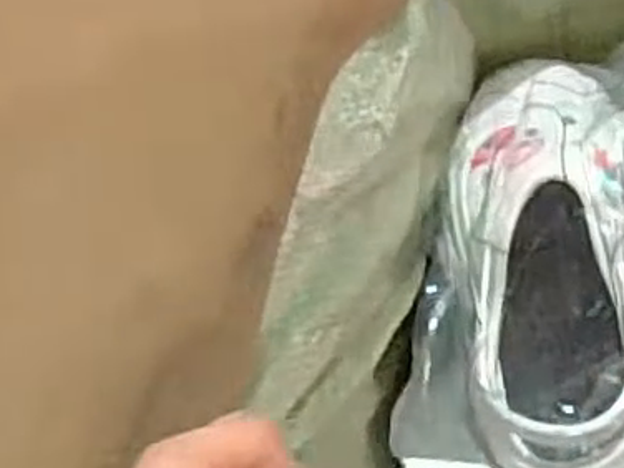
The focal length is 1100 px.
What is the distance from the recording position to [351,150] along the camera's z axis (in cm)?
49.2

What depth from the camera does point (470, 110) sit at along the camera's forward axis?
585 mm

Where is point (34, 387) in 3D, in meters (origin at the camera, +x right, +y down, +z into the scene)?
(-0.125, 0.071, 0.544)

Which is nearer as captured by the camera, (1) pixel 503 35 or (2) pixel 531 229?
(2) pixel 531 229

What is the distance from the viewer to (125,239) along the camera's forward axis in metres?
0.587

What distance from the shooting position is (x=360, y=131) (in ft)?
1.639

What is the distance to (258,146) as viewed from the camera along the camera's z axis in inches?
23.96

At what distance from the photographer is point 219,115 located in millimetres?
621

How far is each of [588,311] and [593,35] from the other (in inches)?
8.37

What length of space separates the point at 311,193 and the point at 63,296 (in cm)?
16.6

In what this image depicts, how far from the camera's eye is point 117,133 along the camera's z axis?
0.621 m

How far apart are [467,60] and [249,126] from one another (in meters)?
0.124

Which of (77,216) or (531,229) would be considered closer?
(531,229)

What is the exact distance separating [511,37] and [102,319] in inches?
10.38

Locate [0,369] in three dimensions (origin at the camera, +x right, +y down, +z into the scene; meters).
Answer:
(-0.141, 0.063, 0.551)

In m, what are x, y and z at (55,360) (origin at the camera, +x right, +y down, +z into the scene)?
(-0.117, 0.059, 0.552)

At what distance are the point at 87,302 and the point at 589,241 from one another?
24.8 centimetres

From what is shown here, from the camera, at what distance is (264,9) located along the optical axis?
0.656 metres

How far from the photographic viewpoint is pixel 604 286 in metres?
0.499

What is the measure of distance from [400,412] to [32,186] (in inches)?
8.93
